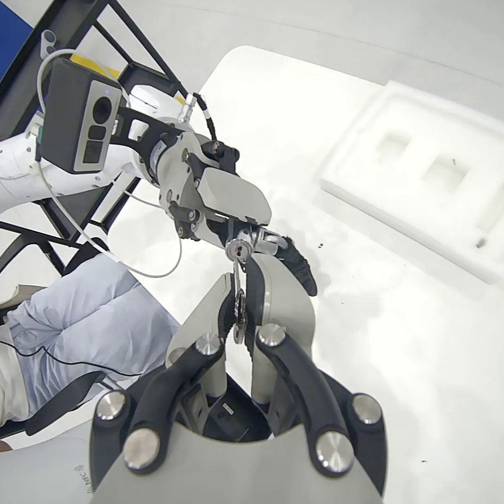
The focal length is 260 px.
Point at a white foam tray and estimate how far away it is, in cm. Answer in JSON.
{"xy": [457, 180], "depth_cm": 37.3}
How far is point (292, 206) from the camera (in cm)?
49.3
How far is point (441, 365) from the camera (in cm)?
36.4
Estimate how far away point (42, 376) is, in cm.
65.3
